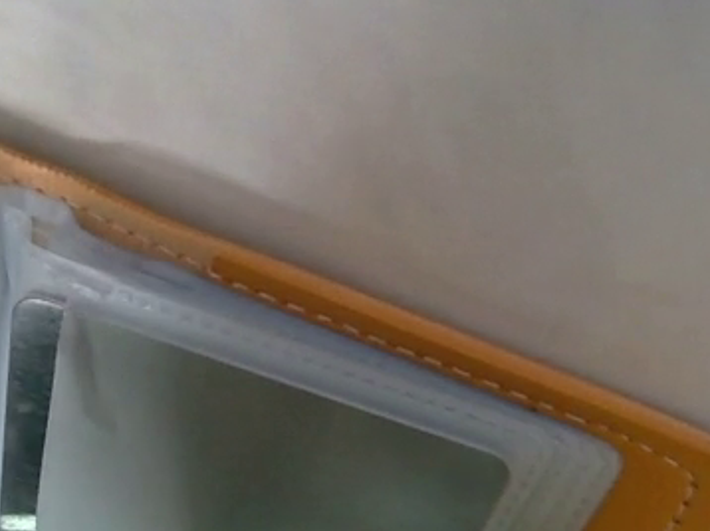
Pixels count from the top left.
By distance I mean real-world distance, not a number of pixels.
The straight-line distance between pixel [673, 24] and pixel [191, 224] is 0.050m.
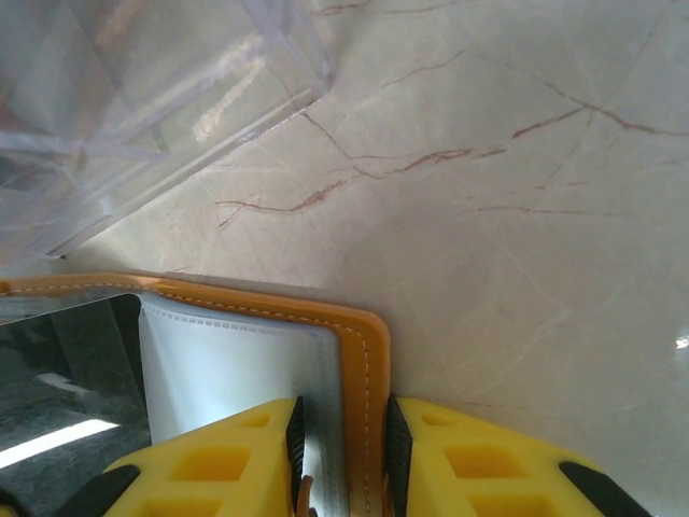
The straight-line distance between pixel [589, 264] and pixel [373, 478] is 0.059m.
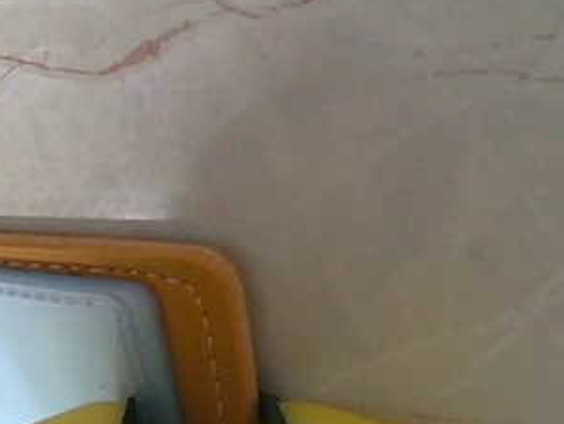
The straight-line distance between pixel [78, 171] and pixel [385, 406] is 0.044m.
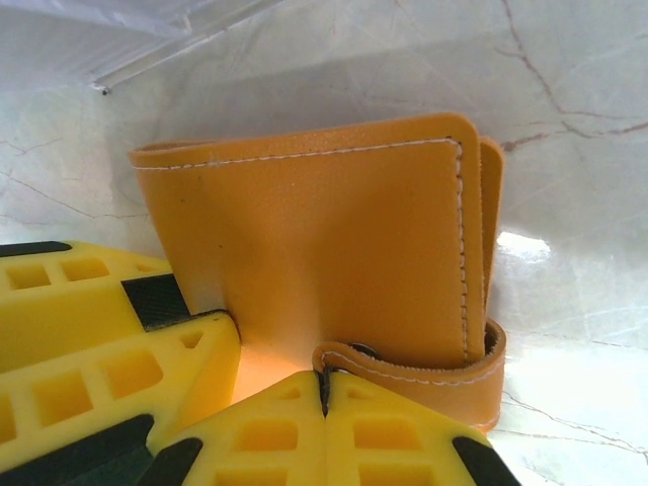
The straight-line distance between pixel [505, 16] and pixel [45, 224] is 0.139m.
